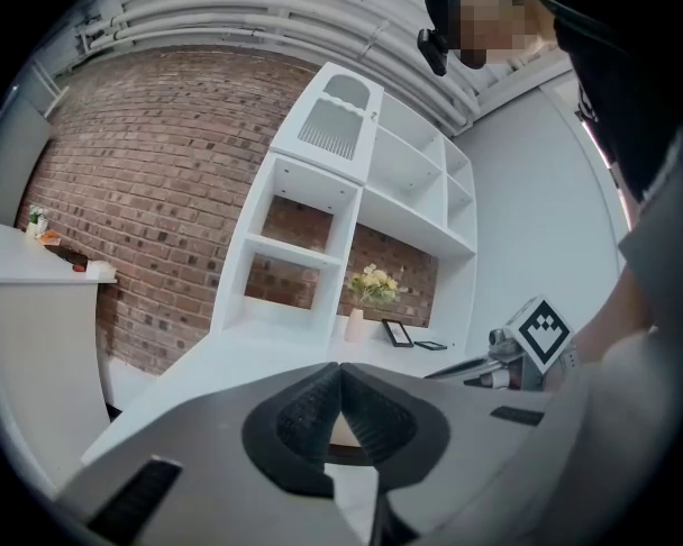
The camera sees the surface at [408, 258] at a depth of 95.4cm.
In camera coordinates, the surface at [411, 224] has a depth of 64.1cm.
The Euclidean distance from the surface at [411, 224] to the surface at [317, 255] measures 43.1cm.
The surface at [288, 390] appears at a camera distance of 6.0cm.
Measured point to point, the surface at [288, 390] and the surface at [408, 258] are 99.4cm apart.
